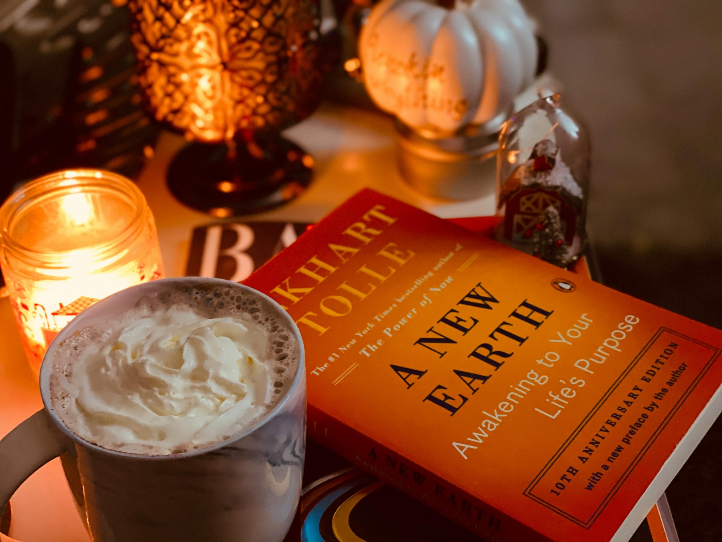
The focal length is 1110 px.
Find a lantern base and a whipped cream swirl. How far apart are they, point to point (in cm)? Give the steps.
Lantern base: at (239, 175), depth ~ 60.2 cm
Whipped cream swirl: at (170, 382), depth ~ 37.6 cm
Difference across the image ~ 9.0 cm
Depth difference = 60.2 - 37.6 = 22.6 cm
Total distance = sqrt(difference across the image**2 + depth difference**2) = sqrt(9.0**2 + 22.6**2) = 24.3 cm
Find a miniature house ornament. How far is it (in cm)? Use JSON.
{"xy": [543, 182], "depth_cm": 50.8}
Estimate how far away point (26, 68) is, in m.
0.613
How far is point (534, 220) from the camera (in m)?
0.507
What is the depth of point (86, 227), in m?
0.503
